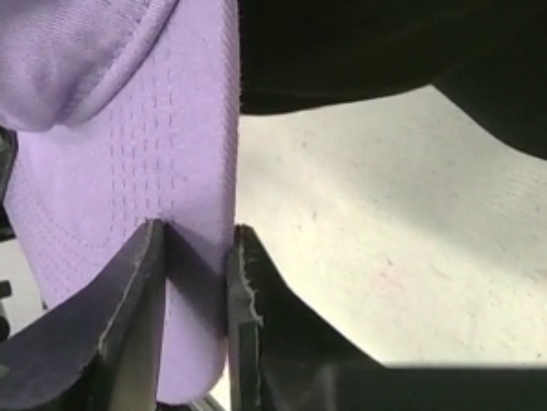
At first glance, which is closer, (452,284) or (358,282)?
(452,284)

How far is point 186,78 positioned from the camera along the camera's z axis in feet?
0.426

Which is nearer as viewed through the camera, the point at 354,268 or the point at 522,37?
the point at 522,37

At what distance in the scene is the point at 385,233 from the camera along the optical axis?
0.410 meters

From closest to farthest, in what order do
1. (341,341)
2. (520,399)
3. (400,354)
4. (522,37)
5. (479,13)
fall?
(520,399) → (341,341) → (479,13) → (522,37) → (400,354)

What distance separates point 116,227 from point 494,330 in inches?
9.75

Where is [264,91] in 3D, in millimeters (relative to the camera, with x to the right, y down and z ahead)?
(-2, -28, 176)

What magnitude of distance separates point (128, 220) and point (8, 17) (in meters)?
0.050

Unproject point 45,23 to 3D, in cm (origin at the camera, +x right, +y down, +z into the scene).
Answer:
(-4.5, -3.6, 13.6)

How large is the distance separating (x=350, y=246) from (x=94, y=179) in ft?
0.947

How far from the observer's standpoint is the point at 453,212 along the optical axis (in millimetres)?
368

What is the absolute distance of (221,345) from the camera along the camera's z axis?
15.2cm

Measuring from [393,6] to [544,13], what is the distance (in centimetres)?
6.6

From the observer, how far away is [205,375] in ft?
0.522

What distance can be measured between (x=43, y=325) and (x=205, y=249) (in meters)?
0.056

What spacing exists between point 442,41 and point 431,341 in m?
0.250

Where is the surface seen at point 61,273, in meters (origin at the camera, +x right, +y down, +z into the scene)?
(-0.060, 0.019, 0.202)

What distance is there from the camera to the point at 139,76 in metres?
0.138

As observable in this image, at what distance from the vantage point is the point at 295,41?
15.9 centimetres

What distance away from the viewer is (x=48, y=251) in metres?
0.204

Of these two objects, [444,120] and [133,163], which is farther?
[444,120]

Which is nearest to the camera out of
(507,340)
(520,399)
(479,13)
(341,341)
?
(520,399)

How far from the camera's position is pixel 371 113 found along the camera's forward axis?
0.403m
